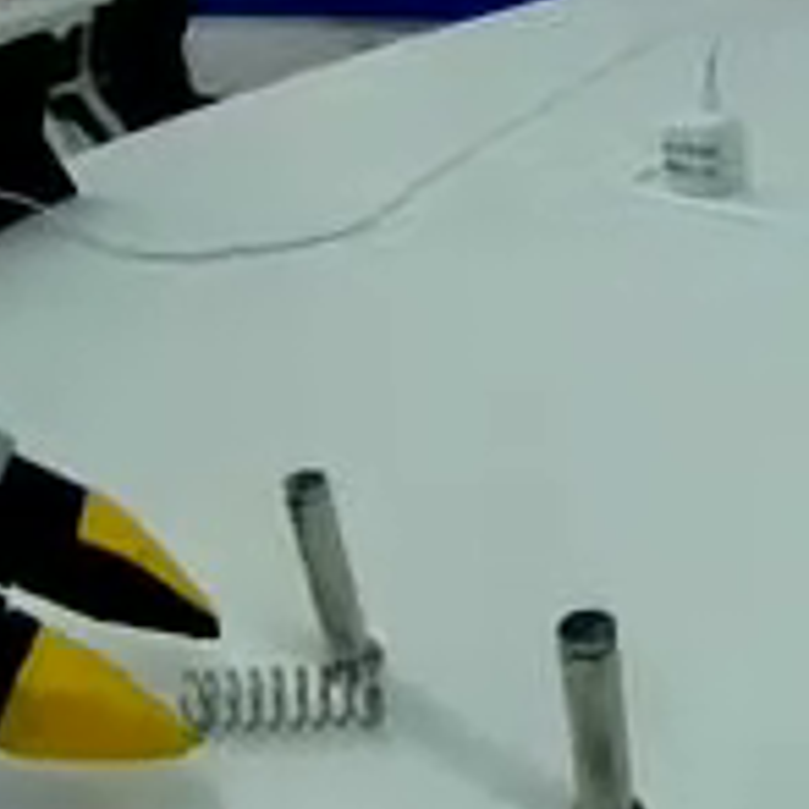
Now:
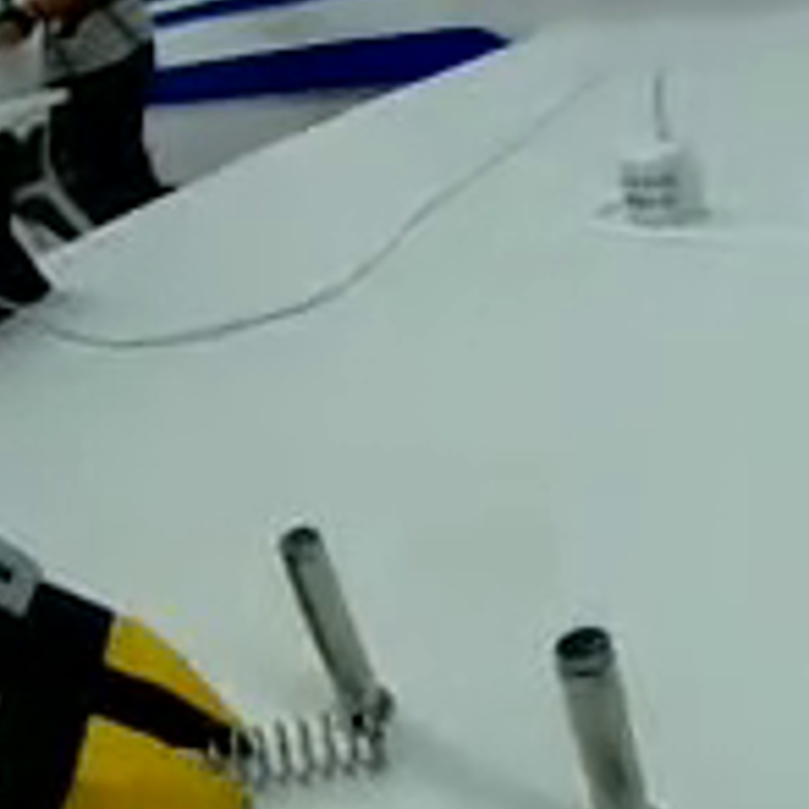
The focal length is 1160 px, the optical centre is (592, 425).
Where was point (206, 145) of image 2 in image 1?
[247, 62]
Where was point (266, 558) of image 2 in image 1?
[269, 496]
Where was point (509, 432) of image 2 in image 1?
[527, 390]
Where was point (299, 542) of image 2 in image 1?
[305, 483]
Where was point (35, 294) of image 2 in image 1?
[60, 195]
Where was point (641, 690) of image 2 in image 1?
[637, 677]
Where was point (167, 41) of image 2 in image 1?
out of view
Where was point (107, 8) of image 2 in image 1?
out of view
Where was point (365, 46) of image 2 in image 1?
out of view
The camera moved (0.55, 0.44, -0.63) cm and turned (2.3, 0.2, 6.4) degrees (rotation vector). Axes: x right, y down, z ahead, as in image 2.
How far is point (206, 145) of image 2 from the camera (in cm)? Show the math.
Match in image 1: (247, 62)
Lens distortion: too large to triangulate
Estimated depth ≈ 408.1 cm
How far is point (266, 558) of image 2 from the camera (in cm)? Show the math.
Match in image 1: (269, 496)
Lens distortion: too large to triangulate
Estimated depth ≈ 38.5 cm
